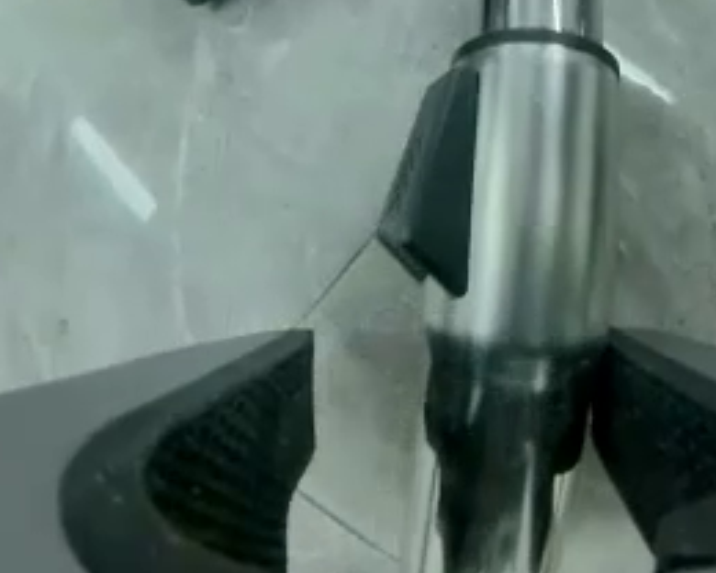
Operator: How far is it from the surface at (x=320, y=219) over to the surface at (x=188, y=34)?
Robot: around 3.2 inches
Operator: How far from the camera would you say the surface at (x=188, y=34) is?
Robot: around 4.9 inches
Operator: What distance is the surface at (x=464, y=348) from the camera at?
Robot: around 3.8 inches
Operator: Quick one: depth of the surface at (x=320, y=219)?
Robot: around 4.7 inches
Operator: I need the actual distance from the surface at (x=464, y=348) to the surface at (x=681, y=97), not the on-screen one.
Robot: around 4.0 inches
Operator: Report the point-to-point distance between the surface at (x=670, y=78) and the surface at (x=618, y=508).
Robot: around 5.9 inches
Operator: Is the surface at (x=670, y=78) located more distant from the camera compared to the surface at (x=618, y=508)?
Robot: nope
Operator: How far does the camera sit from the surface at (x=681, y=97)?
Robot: around 3.7 inches
